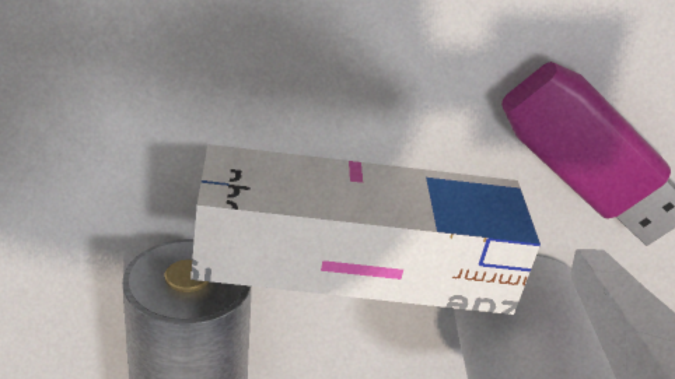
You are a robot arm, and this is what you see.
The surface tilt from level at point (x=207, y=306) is 90 deg.
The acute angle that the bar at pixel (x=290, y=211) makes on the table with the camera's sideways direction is 9 deg.
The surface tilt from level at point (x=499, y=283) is 0 deg.
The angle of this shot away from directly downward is 35 deg.
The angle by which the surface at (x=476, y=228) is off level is 90 deg.
